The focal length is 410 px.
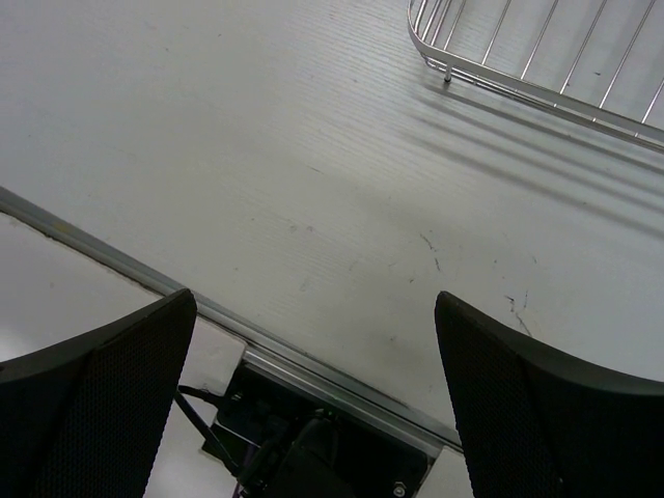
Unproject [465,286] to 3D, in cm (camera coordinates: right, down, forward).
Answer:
(11.4, 2.7, 34.7)

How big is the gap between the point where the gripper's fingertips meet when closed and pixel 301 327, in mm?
238

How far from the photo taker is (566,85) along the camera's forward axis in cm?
31.2

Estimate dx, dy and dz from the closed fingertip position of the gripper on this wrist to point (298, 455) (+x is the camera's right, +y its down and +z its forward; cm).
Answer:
(-1.7, 11.8, 12.2)

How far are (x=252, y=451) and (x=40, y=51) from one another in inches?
17.39

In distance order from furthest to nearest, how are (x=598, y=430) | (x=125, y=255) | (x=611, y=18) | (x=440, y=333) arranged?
1. (x=125, y=255)
2. (x=611, y=18)
3. (x=440, y=333)
4. (x=598, y=430)

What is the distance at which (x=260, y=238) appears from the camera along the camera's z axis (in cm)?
37.6

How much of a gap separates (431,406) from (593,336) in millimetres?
149

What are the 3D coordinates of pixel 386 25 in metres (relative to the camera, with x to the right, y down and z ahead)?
(0.044, -0.189, 0.331)

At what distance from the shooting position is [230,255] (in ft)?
1.260

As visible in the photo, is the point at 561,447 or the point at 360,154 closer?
the point at 561,447

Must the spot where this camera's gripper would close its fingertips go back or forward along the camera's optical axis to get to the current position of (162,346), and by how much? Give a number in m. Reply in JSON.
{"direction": "back", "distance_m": 0.029}

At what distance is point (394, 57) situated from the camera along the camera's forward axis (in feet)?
1.093

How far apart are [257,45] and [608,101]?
288 millimetres

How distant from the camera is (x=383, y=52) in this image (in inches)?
13.16

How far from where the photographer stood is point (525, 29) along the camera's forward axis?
0.312m

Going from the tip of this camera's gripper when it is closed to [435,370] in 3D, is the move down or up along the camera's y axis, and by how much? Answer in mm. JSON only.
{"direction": "down", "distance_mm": 87}

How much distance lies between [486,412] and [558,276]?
0.276m

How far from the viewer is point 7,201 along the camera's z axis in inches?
16.67

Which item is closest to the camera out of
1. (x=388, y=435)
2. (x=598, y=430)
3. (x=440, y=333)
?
(x=598, y=430)

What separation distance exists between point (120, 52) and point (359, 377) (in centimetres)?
37.7

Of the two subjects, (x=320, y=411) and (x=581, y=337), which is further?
(x=320, y=411)

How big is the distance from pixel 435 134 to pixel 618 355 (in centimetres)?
23.7

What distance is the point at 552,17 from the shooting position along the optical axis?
1.011ft

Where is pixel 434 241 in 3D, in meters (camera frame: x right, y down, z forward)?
(0.087, -0.012, 0.347)

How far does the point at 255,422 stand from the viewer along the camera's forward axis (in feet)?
1.308
